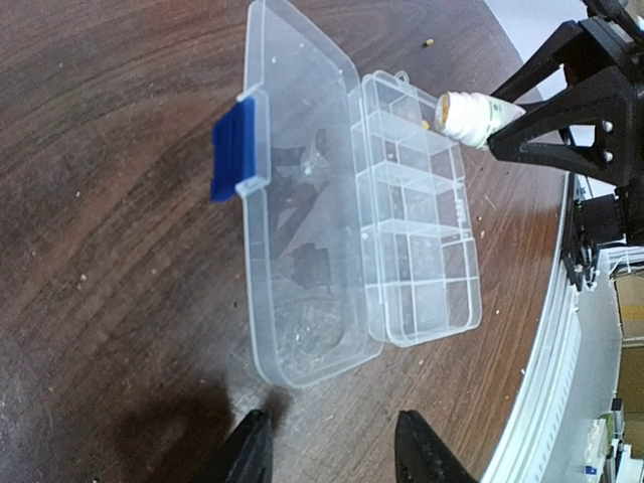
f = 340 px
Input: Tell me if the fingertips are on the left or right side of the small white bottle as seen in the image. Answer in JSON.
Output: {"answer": "left"}
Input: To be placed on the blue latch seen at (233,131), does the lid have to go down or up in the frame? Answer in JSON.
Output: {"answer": "up"}
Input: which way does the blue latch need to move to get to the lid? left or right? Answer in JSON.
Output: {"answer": "right"}
